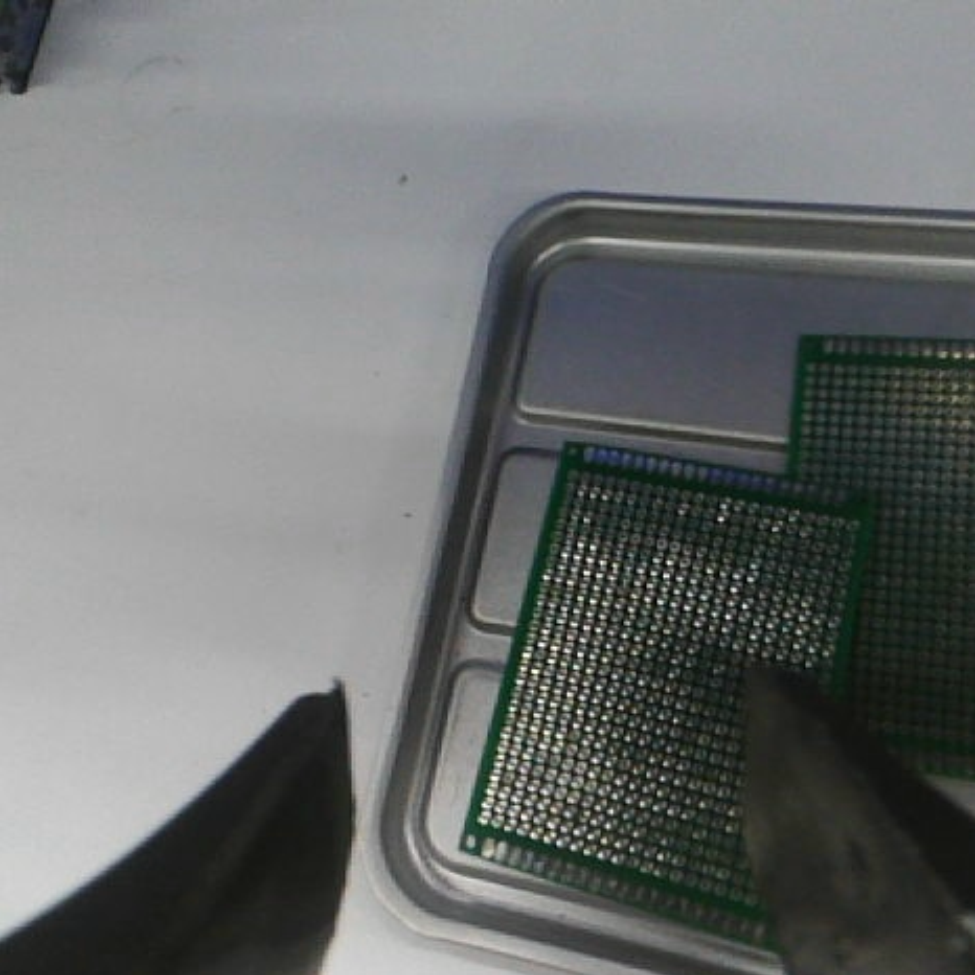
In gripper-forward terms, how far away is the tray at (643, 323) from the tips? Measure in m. 0.118
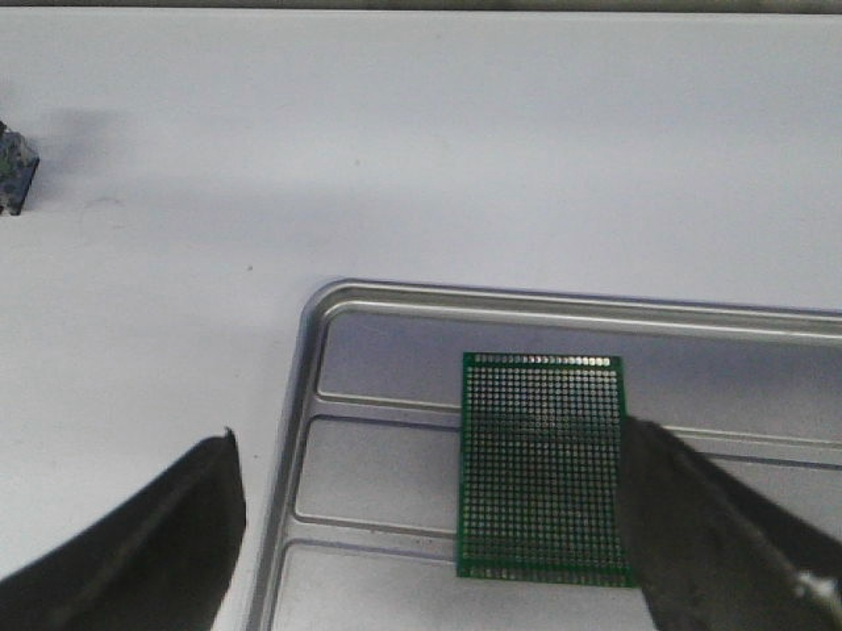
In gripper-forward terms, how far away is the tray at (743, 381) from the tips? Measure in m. 0.120
